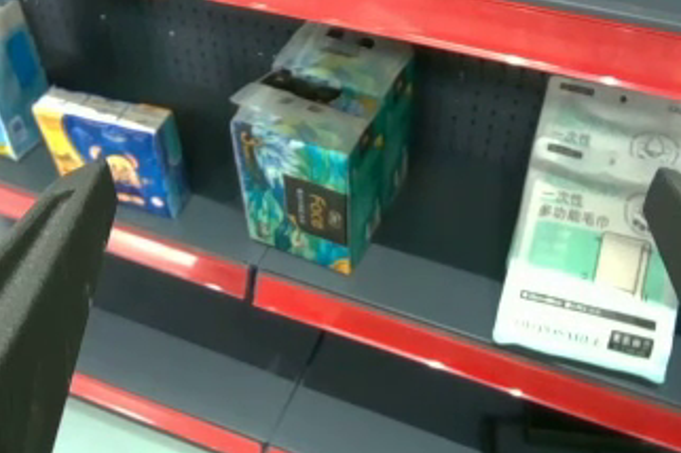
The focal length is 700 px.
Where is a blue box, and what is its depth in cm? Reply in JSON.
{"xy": [96, 128], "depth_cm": 73.8}
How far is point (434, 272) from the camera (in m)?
0.773
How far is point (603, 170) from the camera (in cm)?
71.6
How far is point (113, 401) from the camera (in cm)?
101.5
